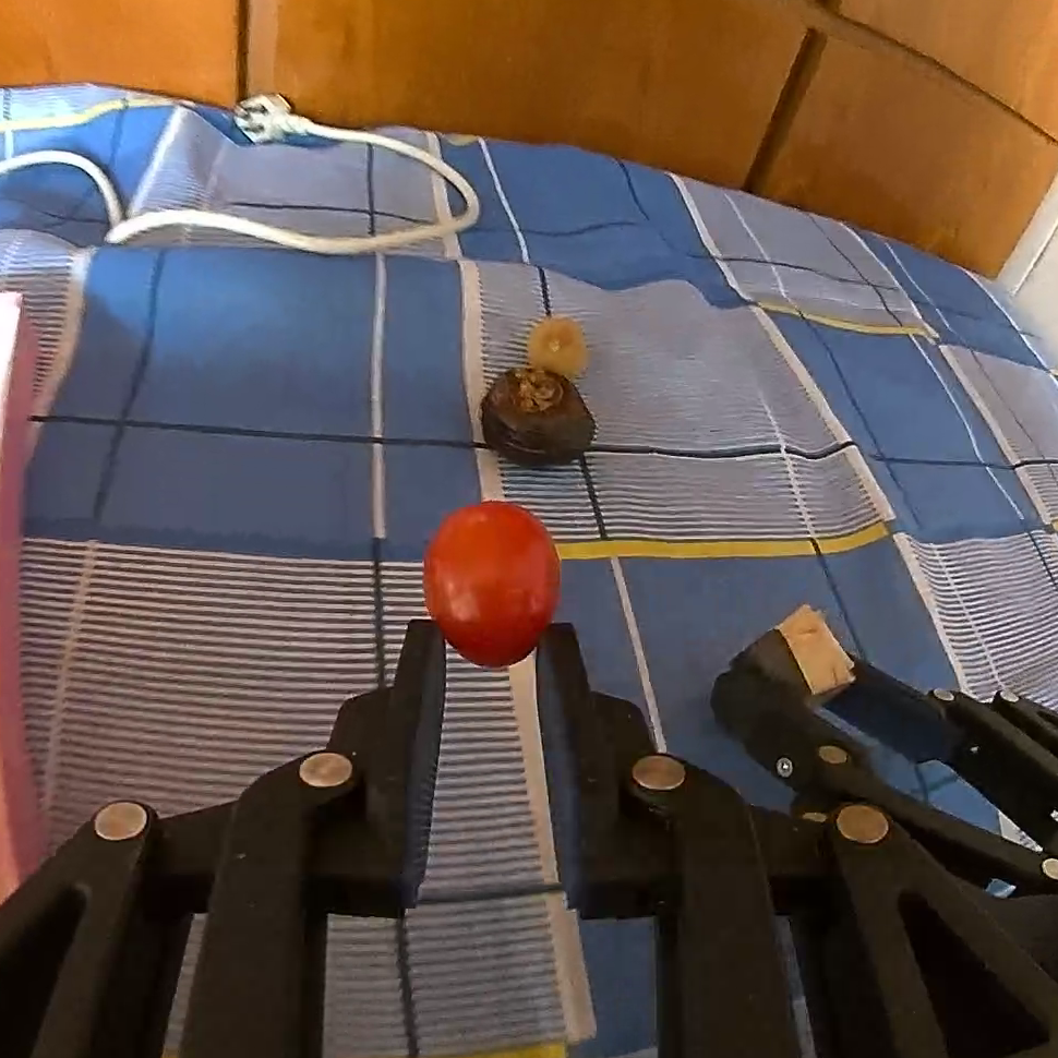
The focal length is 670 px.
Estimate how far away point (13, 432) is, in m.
0.181
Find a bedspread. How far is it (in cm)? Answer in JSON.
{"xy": [231, 349], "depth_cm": 25.0}
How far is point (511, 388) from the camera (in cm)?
24.3
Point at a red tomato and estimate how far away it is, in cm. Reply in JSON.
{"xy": [493, 580], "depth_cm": 11.6}
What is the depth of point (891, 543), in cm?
24.4
